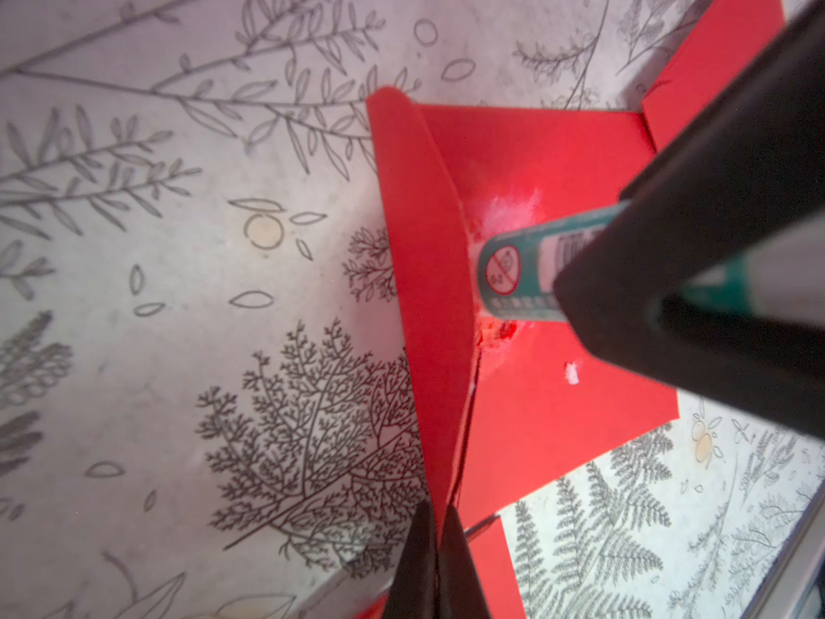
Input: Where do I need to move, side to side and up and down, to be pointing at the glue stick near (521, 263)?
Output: right: 1.5 centimetres, then up: 6.5 centimetres
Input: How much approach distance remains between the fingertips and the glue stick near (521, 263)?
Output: 0.7 centimetres
